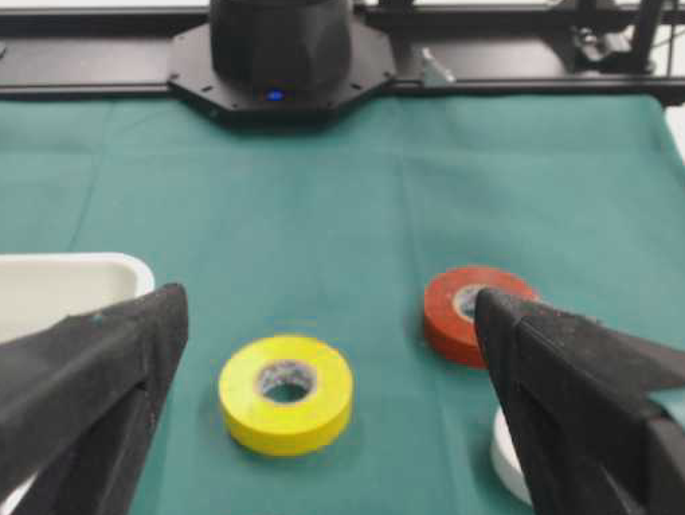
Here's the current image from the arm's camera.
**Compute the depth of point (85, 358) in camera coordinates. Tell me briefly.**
From where the picture was taken, point (85, 358) is about 11.4 centimeters away.

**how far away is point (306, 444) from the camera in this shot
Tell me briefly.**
Point (306, 444) appears at a camera distance of 46.0 centimeters.

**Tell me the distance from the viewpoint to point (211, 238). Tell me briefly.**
Seen from the camera, point (211, 238) lies at a depth of 61.6 centimeters.

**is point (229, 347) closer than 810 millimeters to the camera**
Yes.

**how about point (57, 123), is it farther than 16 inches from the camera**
Yes.

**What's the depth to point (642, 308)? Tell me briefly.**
In camera coordinates, point (642, 308) has a depth of 56.7 centimeters.

